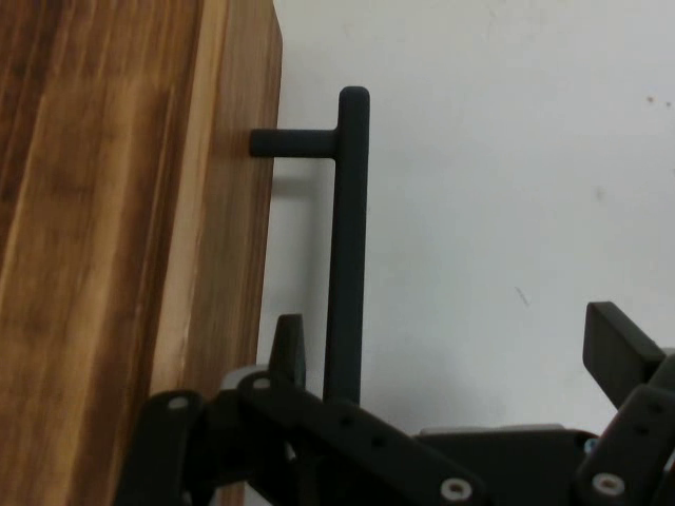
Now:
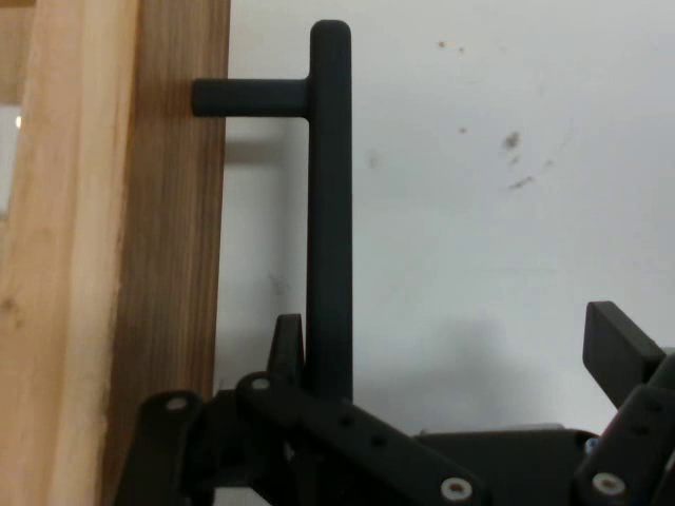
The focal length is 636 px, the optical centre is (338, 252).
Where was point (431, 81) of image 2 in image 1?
[650, 140]
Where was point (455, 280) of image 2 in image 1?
out of view
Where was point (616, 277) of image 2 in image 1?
out of view
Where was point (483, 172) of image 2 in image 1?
out of view
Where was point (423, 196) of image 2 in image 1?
[652, 236]
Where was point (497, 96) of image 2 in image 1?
out of view
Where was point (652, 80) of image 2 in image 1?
out of view
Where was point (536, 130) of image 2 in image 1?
out of view
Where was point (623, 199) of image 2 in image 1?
out of view
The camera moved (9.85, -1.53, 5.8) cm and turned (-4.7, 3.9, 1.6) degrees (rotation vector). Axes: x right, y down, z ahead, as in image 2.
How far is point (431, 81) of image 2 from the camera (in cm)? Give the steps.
Same point in image 1: (650, 140)
Lens distortion: small
Without the rotation = (650, 140) rotated by (4.7, -3.9, -1.6) degrees = (599, 82)
Shift in x = 599 - 431 = 168 px
Pixels from centre = 599 - 338 = 261 px
Depth = (focal length * move right - pixels from centre * move ahead) / shift = (636 * 9.85 - 261 * 5.8) / 168 = (6264.6 - 1513.8) / 168 = 4750.8 / 168 = 28.3 cm
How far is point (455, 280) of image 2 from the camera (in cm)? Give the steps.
Same point in image 1: out of view, so can't triangulate
Depth by eye ≈ 26.4 cm
